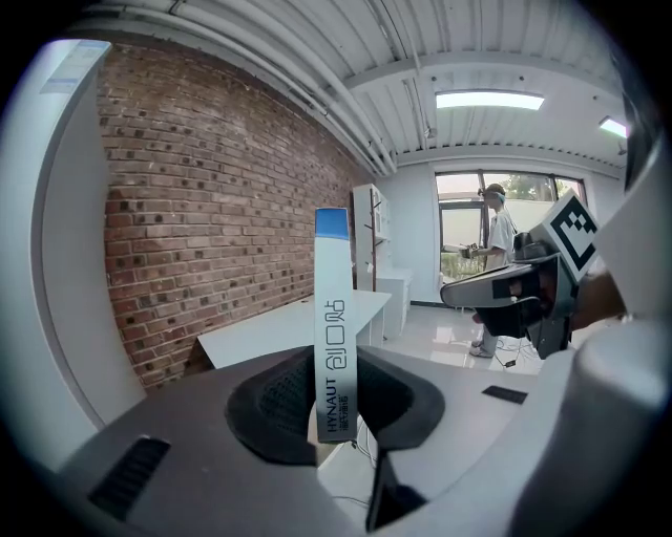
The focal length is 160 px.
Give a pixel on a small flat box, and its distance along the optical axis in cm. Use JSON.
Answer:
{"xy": [332, 314], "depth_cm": 9.2}

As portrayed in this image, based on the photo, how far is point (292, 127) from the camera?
105.1cm

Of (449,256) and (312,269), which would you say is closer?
(312,269)

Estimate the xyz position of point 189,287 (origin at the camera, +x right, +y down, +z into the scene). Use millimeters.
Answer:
(-683, 82, 589)

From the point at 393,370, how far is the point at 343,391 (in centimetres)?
3.2

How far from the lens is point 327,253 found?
0.331ft

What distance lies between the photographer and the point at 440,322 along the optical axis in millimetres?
2016

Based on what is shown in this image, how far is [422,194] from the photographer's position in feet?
8.33

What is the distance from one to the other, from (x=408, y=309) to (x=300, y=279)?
2.12 metres

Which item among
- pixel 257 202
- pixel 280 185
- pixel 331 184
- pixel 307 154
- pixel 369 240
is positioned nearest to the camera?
pixel 257 202

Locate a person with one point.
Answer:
[496, 262]

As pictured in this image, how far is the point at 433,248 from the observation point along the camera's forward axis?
2551 millimetres

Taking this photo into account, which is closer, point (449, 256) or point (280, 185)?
point (280, 185)

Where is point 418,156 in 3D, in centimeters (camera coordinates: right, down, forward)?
(152.7, -209.9, 236.8)

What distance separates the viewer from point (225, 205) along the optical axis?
717mm

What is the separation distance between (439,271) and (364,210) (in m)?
1.81

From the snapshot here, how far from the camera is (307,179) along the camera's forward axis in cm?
125.4

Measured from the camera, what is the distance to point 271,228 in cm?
98.8

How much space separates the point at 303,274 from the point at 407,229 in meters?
2.29
